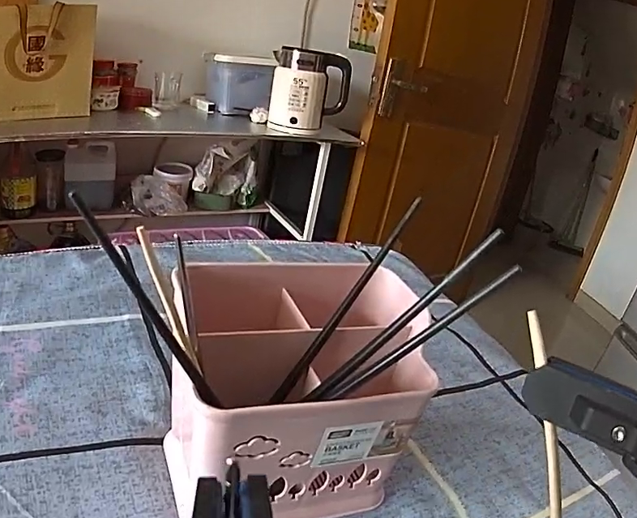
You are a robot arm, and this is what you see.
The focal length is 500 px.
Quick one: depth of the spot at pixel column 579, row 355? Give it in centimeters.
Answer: The spot at pixel column 579, row 355 sits about 224.2 cm away.
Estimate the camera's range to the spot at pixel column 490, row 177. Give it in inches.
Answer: The camera is 74.9 in from the spot at pixel column 490, row 177.
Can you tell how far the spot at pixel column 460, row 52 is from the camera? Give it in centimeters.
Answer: Close to 150.0 cm.
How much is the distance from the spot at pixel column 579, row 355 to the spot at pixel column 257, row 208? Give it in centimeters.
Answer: roughly 172.9 cm
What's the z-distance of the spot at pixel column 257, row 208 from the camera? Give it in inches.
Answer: It's roughly 66.9 in from the lens.
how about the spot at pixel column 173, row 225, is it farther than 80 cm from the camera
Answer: yes
